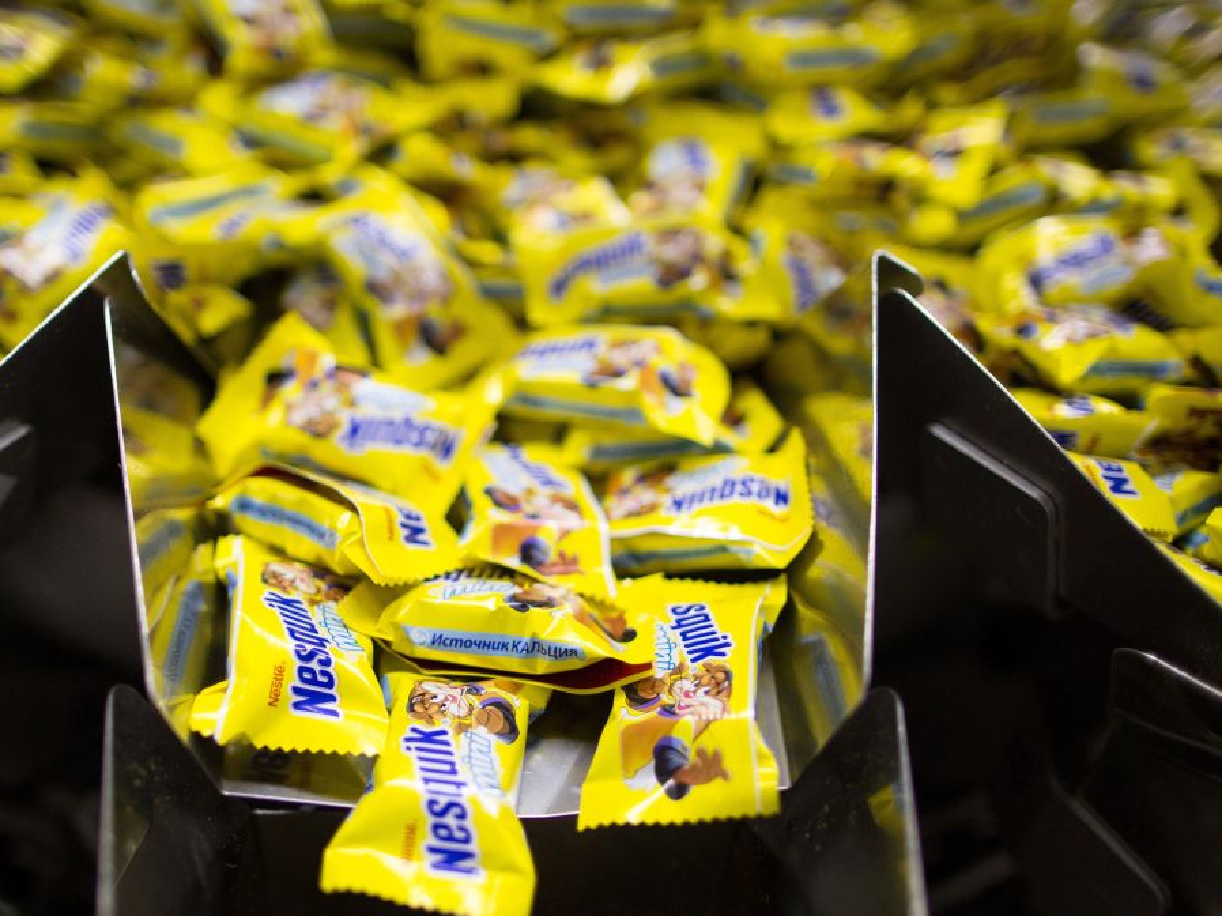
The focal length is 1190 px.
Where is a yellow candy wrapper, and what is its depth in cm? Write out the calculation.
Position in the image: (343, 419)
Edges: (218, 395), (472, 451)
Size in the image = √((472 − 218)² + (451 − 395)²) = 260 px
Physical size ≈ 5.8 cm
Depth = focal length × physical size ÷ size in the image = 1190 × 5.8 ÷ 260 = 26.5 cm
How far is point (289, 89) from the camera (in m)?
0.334
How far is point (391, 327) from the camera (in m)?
0.290
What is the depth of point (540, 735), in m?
0.219
